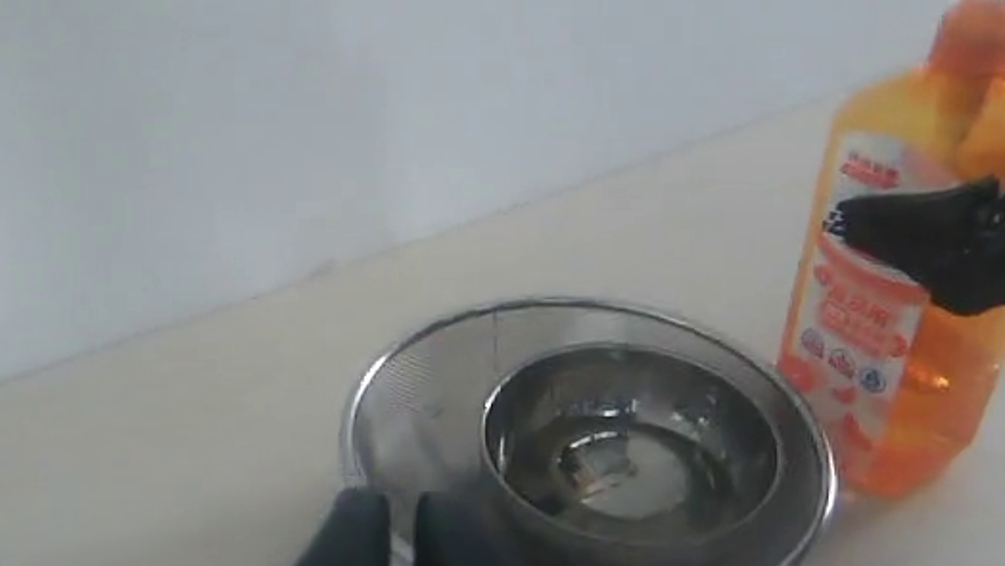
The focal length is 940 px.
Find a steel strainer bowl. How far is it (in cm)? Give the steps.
Location: (645, 469)
Endpoints: (370, 365), (810, 544)
Span in the image = √((810 − 370)² + (544 − 365)²) = 475 px
Physical span ≈ 22.0 cm
Distance from the camera = focal length × physical span / span in the image = 940 × 22.0 / 475 = 43.5 cm
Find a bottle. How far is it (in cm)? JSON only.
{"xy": [898, 373], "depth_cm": 43.8}
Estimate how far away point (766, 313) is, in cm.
64.0
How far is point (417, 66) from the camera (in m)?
0.650
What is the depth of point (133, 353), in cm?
64.6
